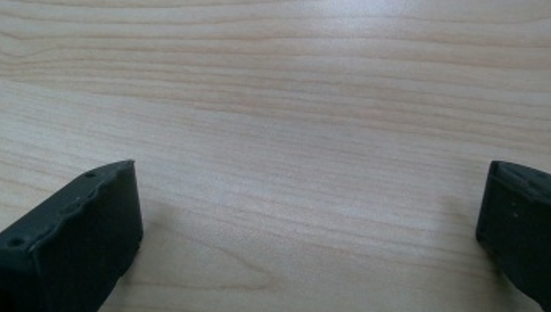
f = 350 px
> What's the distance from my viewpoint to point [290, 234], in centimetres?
approx. 9.8 cm
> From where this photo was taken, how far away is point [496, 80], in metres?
approx. 0.120 m
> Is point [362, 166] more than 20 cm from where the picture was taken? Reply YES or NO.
NO
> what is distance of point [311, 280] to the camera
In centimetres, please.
approx. 9.3 cm
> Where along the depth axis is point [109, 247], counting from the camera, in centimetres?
approx. 7.2 cm
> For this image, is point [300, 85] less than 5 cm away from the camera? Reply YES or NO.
NO
